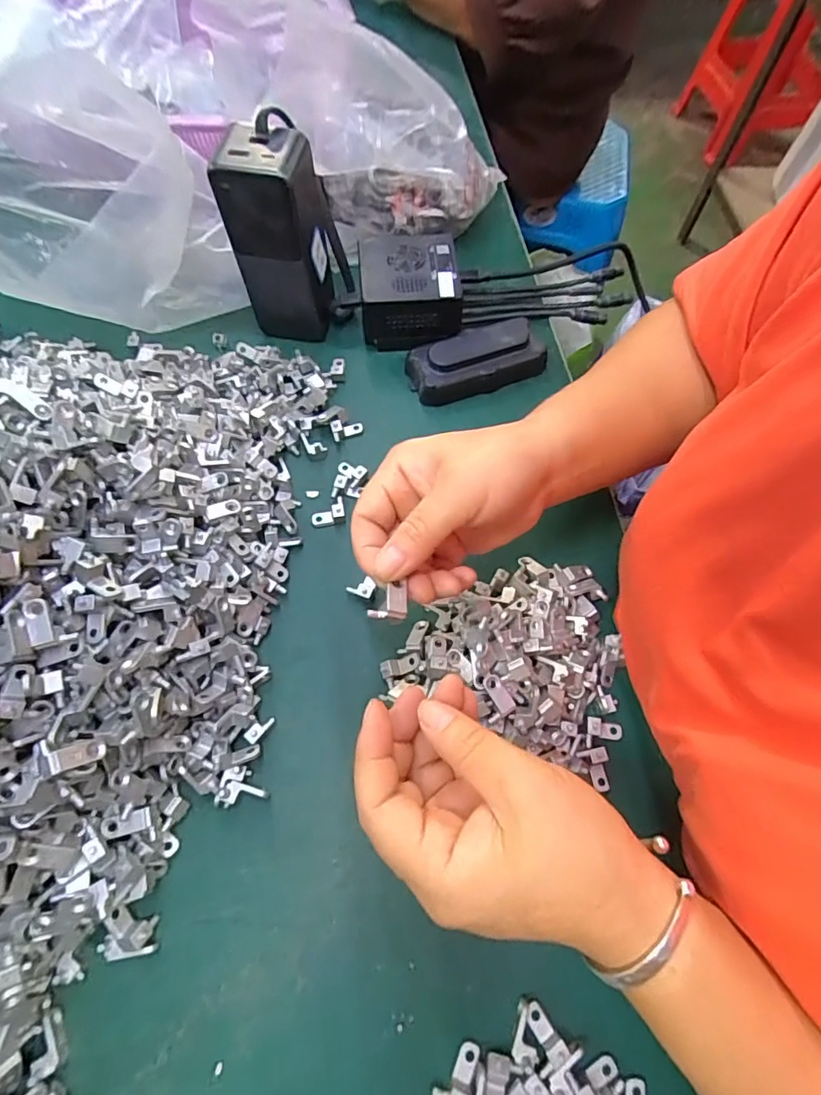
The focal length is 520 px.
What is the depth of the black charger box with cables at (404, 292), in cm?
41.7
